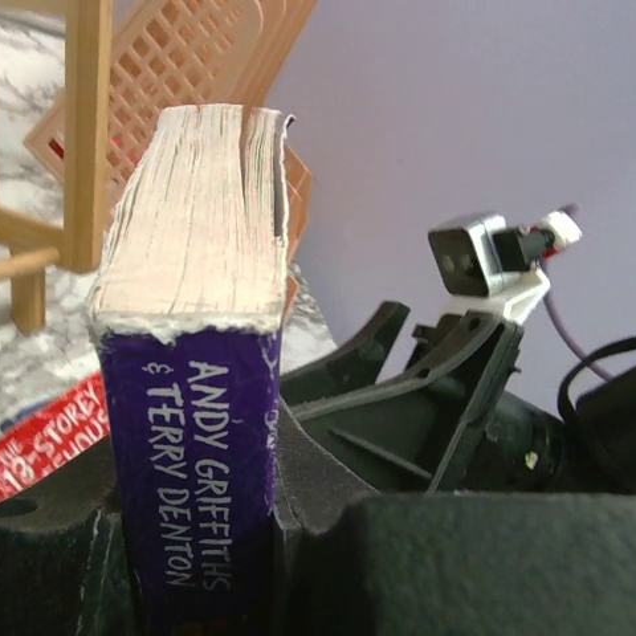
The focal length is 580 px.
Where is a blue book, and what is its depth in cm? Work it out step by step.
Pixel: (192, 278)
Edge pixels: (100, 365), (278, 373)
Span in pixels = sqrt((278 - 100)^2 + (373 - 365)^2) = 178 px
Actual span ≈ 2.0 cm
Depth = focal length * actual span / span in pixels = 580 * 2.0 / 178 = 6.5 cm
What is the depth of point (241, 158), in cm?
8.7
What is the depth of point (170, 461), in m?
0.07
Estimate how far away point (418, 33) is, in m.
0.76
